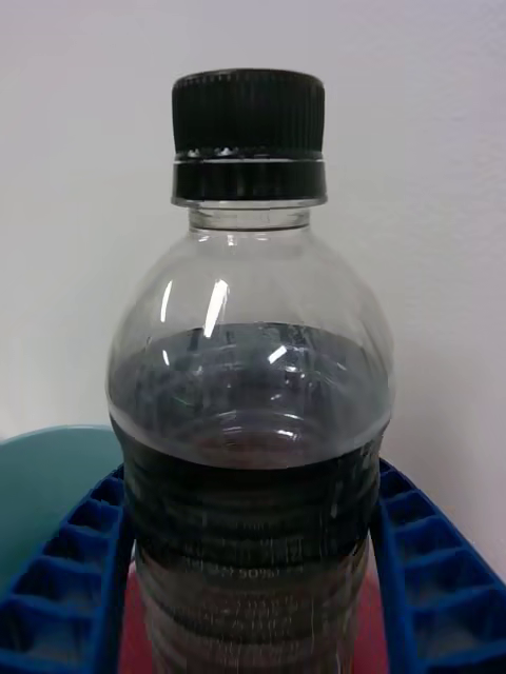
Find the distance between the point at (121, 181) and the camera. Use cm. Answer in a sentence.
It's 27.6cm away.
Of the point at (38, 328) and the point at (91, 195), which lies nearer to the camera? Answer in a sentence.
The point at (91, 195) is nearer.
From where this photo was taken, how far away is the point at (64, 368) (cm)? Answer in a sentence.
The depth is 40.6cm.
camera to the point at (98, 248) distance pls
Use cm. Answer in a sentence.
I'd say 31.2cm.
